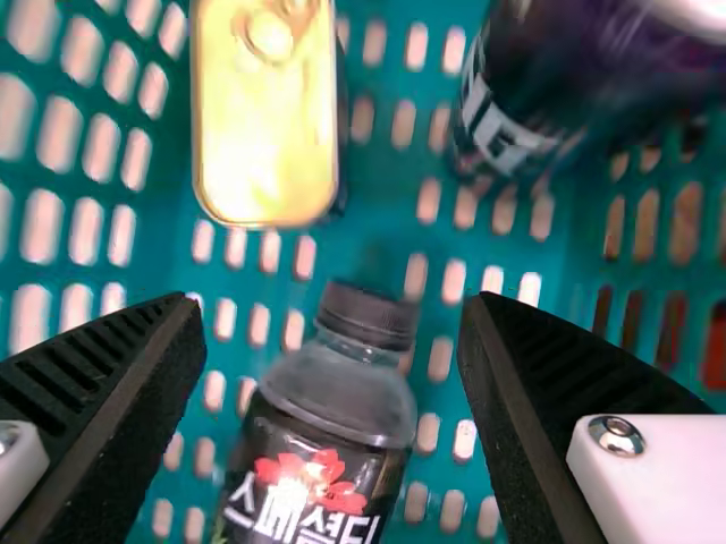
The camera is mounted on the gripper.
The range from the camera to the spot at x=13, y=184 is 5.7 in.
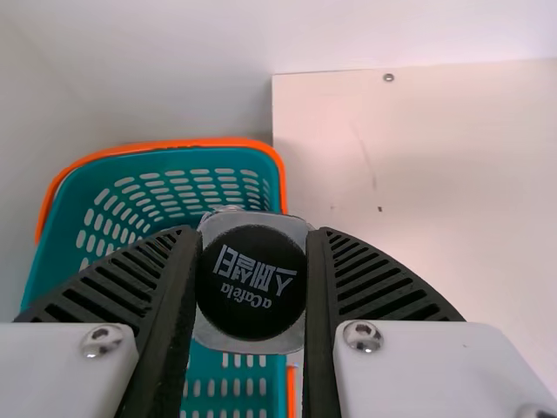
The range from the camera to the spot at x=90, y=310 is 3.3 in.
